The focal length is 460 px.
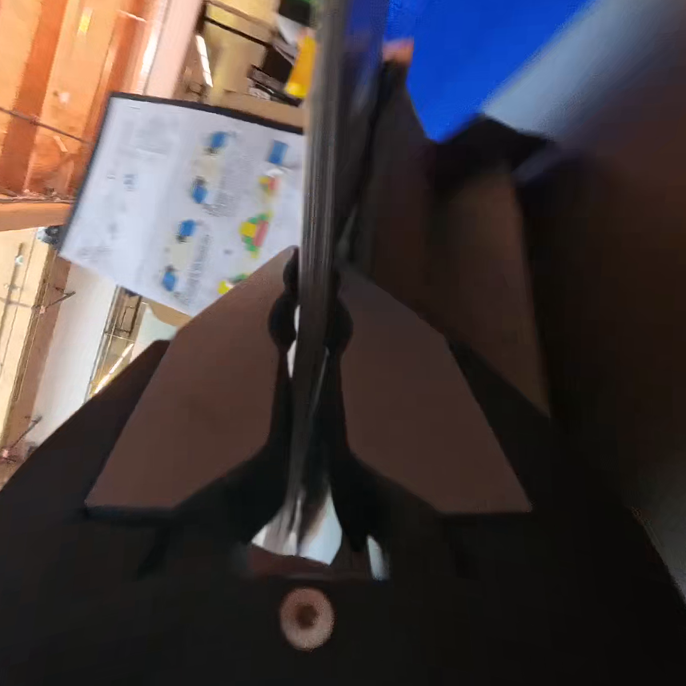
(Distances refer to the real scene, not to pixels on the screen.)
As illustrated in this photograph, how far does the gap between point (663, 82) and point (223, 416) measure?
0.854ft

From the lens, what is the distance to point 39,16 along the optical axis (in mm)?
4376

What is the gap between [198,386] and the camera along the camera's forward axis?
0.084 meters

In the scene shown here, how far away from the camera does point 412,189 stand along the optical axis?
0.244 metres

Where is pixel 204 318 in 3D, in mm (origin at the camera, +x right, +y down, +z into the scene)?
(-31, -6, 100)

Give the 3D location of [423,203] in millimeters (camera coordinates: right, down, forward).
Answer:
(48, -88, 279)

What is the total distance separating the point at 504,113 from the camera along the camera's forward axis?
350mm

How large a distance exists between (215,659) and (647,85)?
28.8cm

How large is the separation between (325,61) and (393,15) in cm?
53.4

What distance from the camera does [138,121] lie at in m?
0.677

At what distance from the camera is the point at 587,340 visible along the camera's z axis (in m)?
0.221

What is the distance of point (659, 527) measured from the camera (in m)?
0.171

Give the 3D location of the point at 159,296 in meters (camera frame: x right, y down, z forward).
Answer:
(-0.269, -0.073, 0.647)

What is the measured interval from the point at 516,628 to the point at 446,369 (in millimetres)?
45

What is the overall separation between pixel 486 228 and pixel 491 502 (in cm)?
22.8

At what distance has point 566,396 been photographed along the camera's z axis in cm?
22.4

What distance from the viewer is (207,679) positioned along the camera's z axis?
48 mm
